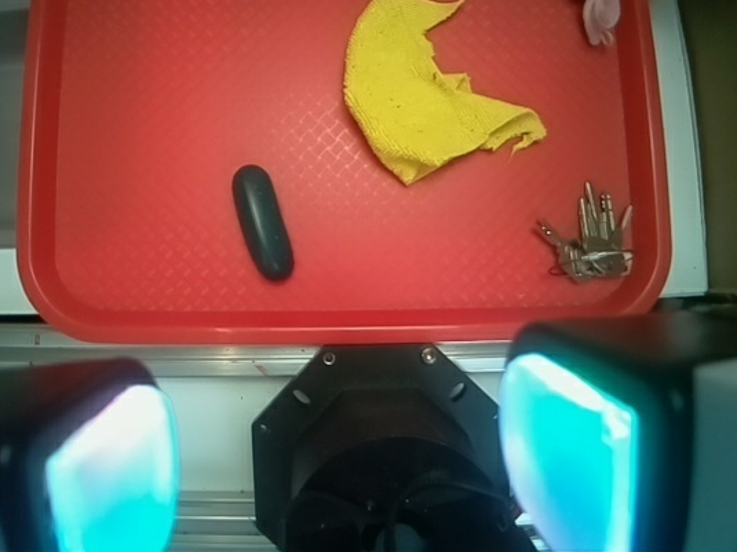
> Is the dark capsule at 262,223 small enough across to fit a 1.4 cm opening?
no
> Looking at this photo, what's the depth of the silver keys at 590,242? [cm] Tell me briefly.
Looks like 28.1 cm.
> Distance of the yellow cloth at 427,92 relative to the red tray at 338,304? [cm] Tell me briefly.
Roughly 13.9 cm.
> From the dark capsule at 262,223, how far is the silver keys at 590,242? [cm] Answer in a sentence.
They're about 20.4 cm apart.
